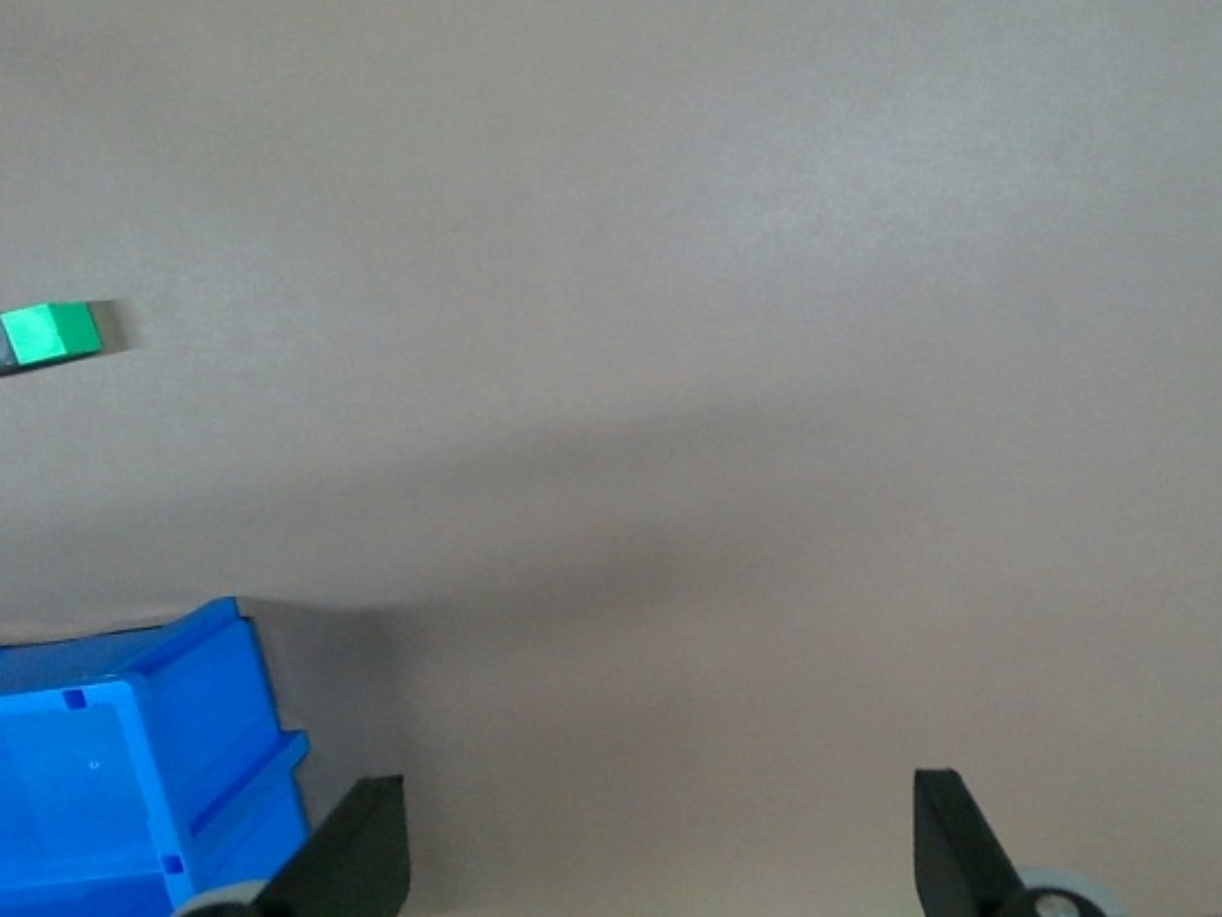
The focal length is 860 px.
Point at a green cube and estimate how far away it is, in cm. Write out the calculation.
Pixel: (52, 332)
Edge pixels: (45, 303), (57, 362)
Size in the image = √((57 − 45)² + (362 − 303)²) = 60 px
Actual size ≈ 4.0 cm
Depth = focal length × actual size / size in the image = 860 × 4.0 / 60 = 57.3 cm
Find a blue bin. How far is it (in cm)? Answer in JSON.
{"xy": [150, 795], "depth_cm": 51.6}
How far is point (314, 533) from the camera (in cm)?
63.6
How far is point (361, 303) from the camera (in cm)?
59.7
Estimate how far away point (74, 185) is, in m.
0.591
